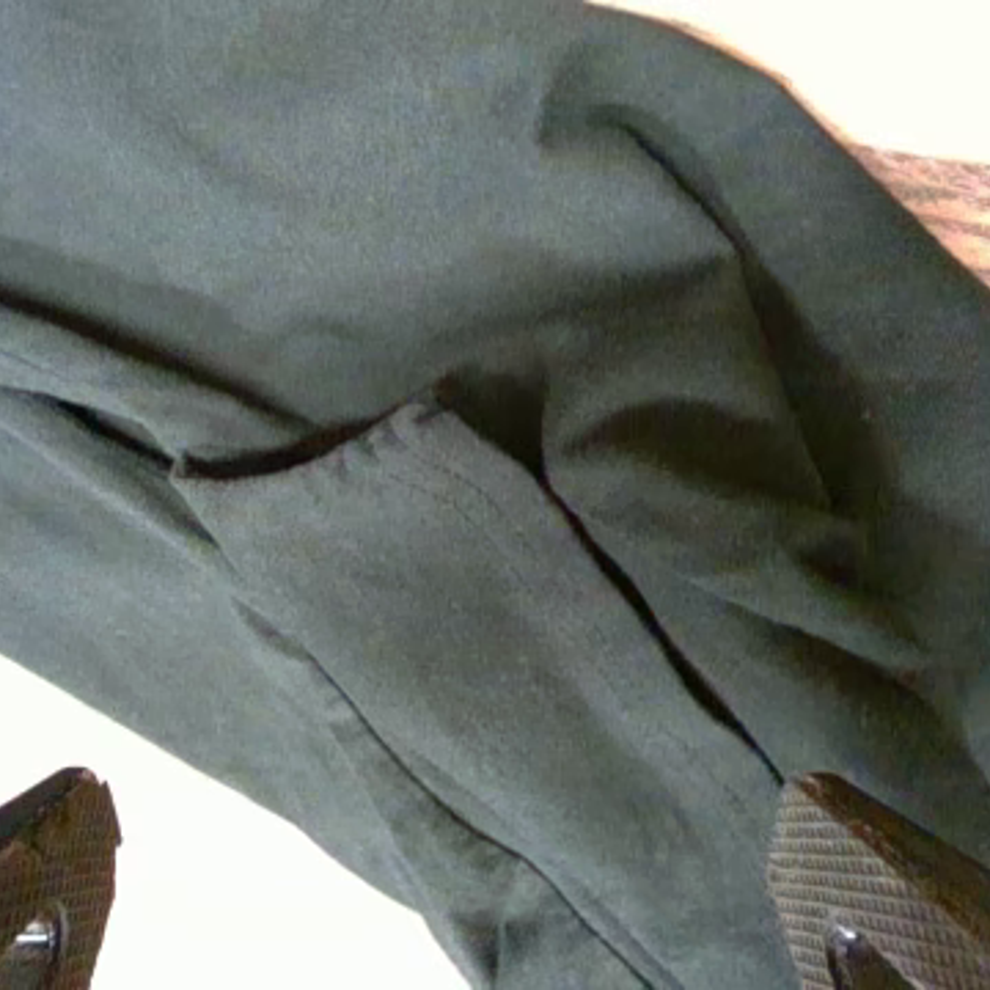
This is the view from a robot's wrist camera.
Horizontally, the dark fabric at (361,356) is offset from the gripper to the left.
Only counting the approach direction, the dark fabric is forward of the fingertip plane by 12.8 cm.
